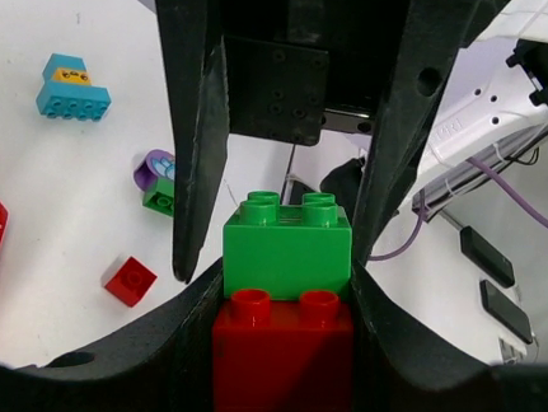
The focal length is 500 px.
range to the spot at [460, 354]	8 cm.
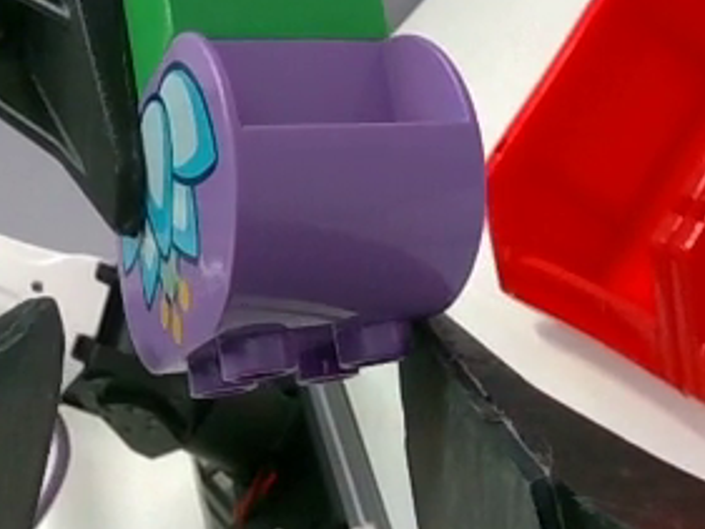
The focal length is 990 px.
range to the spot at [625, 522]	7 cm.
